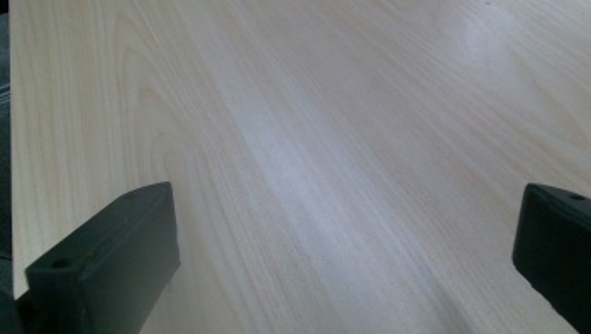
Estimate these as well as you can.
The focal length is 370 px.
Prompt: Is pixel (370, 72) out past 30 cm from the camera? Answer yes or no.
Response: No

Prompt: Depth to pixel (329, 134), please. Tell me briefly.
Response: Around 17.4 cm.

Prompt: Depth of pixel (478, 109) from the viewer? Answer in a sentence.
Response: Pixel (478, 109) sits about 17.3 cm away.

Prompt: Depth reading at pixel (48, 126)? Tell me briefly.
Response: Looks like 20.1 cm.

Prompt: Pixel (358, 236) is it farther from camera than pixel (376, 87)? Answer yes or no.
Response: No

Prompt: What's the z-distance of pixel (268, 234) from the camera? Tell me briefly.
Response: Maybe 14.8 cm.

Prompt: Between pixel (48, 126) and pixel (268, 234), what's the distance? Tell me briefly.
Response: Around 14.0 cm, point to point.

